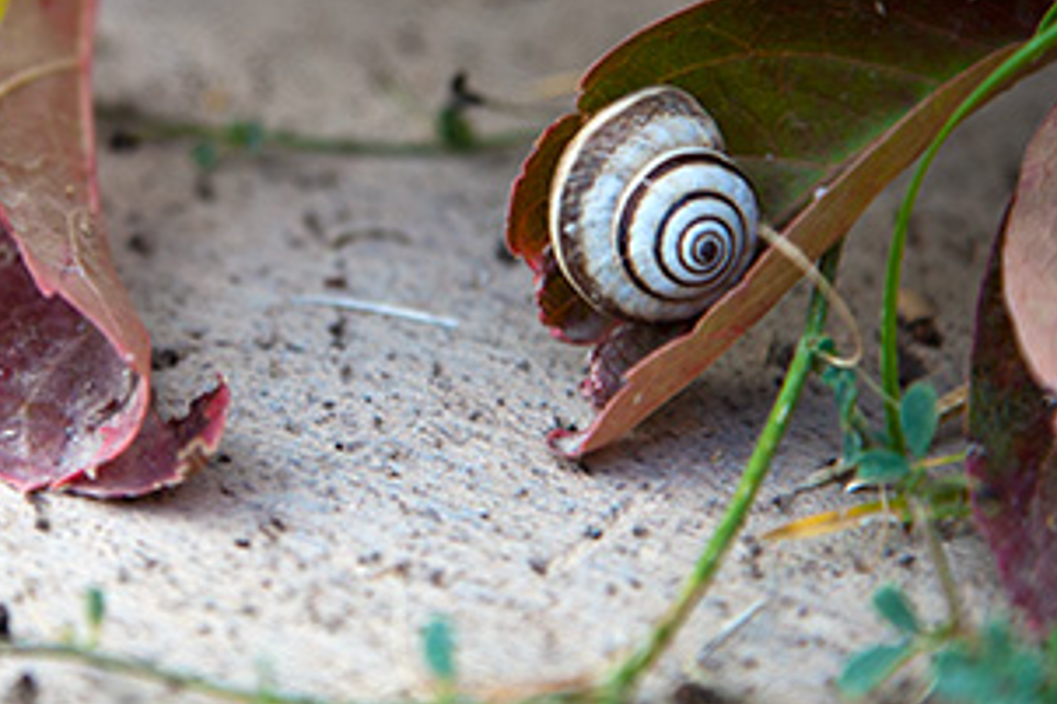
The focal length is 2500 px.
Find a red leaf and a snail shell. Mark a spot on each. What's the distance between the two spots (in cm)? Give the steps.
Red leaf: at (5, 232), depth ≈ 18.4 cm
Snail shell: at (652, 208), depth ≈ 16.9 cm
Gap in the image plane ≈ 4.5 cm
Depth gap = 18.4 − 16.9 = 1.5 cm
Distance = √(gap in the image plane² + depth gap²) = √(4.5² + 1.5²) = 4.7 cm
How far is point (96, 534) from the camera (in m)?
0.169
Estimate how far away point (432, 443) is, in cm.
17.9
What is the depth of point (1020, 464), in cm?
16.2
